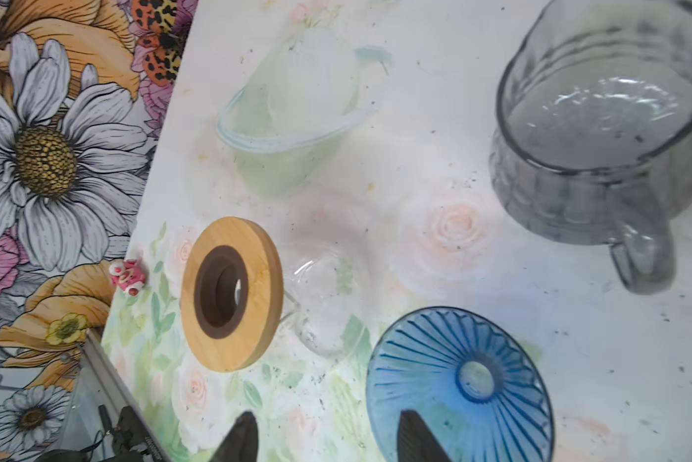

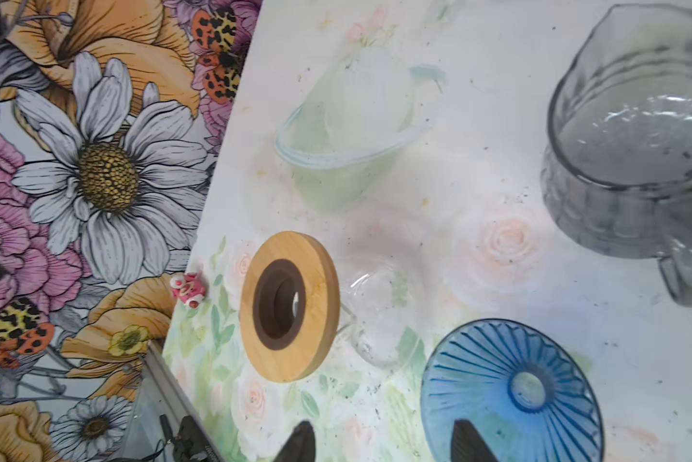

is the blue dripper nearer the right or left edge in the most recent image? Right
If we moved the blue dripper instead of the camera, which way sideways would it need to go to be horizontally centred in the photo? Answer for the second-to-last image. Left
